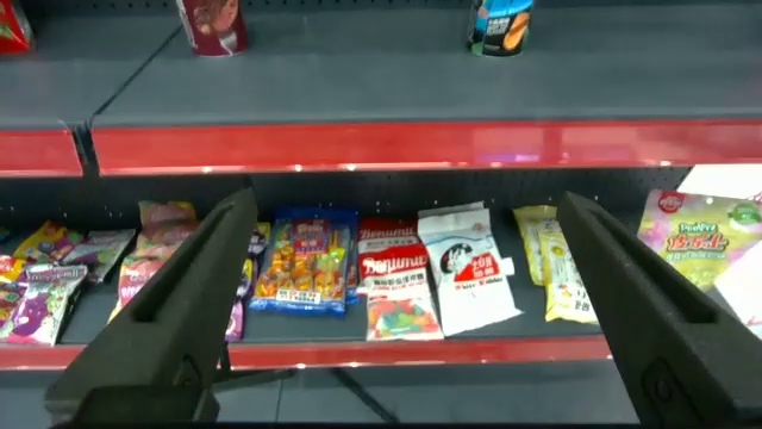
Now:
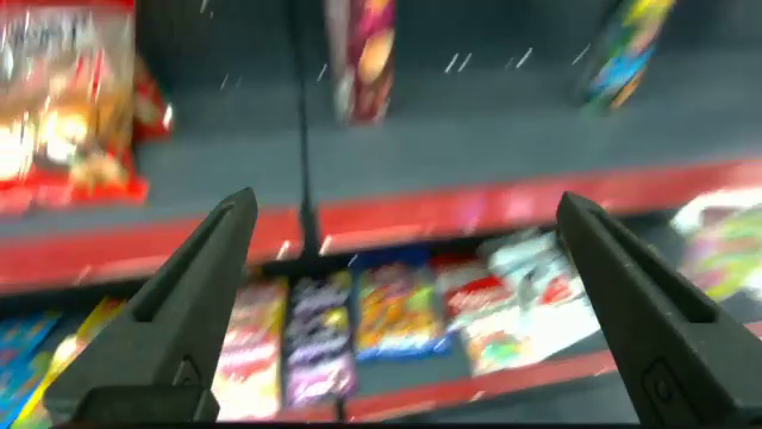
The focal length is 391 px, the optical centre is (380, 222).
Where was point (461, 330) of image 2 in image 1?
[367, 294]
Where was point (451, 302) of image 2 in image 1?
[362, 266]
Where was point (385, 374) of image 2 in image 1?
[274, 327]
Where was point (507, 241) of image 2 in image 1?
[445, 211]
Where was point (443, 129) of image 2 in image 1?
[291, 65]
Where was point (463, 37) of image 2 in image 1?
out of view
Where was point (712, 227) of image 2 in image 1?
[666, 217]
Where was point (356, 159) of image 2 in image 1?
[174, 86]
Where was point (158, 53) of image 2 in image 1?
out of view
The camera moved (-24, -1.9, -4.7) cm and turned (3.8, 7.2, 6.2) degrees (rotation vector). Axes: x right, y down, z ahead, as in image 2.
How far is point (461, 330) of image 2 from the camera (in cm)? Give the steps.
In image 1: (367, 294)
Lens distortion: small
Corrected for the turn = (367, 294) rotated by (-3.8, -7.2, -6.2) degrees = (326, 326)
Disparity in x = 326 - 461 = -135 px
Pixels from centre = 326 - 380 = -54 px
Depth = (focal length * move right - pixels from centre * move ahead) / disparity = (391 * (-24) - (-54) * (-4.7)) / (-135) = (-9384 - 253.8) / (-135) = -9637.8 / (-135) = 71.4 cm
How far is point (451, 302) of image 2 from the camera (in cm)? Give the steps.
In image 1: (362, 266)
Lens distortion: small
Corrected for the turn = (362, 266) rotated by (-3.8, -7.2, -6.2) degrees = (318, 298)
Disparity in x = 318 - 451 = -133 px
Pixels from centre = 318 - 380 = -62 px
Depth = (focal length * move right - pixels from centre * move ahead) / disparity = (391 * (-24) - (-62) * (-4.7)) / (-133) = (-9384 - 291.4) / (-133) = -9675.4 / (-133) = 72.7 cm
